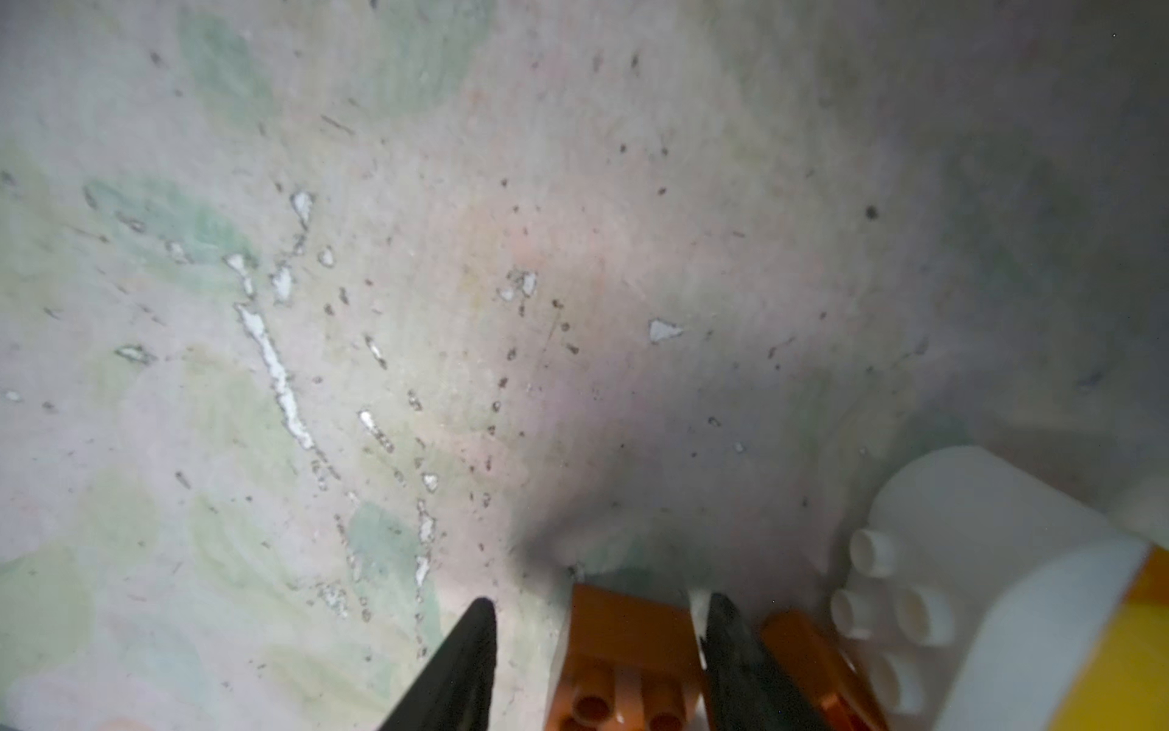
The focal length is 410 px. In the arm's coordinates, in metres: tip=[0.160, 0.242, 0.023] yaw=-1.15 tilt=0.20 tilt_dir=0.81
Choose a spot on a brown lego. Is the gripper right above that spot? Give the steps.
Brown lego: pixel (626, 646)
Where the gripper would land: (589, 618)
Offset right in the image ≈ 0.009 m
Offset up in the image ≈ -0.003 m
Image right, in the arm's axes = (cos(yaw), sin(yaw)) = (cos(-1.15), sin(-1.15)) = (0.408, -0.913)
Image up, in the arm's axes = (-sin(yaw), cos(yaw)) = (0.913, 0.408)
Move = offset right × image right + offset up × image up = 0.009 × (0.408, -0.913) + (-0.003) × (0.913, 0.408) = (0.001, -0.009) m
Target = tip + move = (0.160, 0.242) + (0.001, -0.009) = (0.161, 0.233) m
Length of the move = √(0.001² + (-0.009)²) = 0.009 m
Lined up (within 0.02 m)? 0.009 < 0.02, so yes
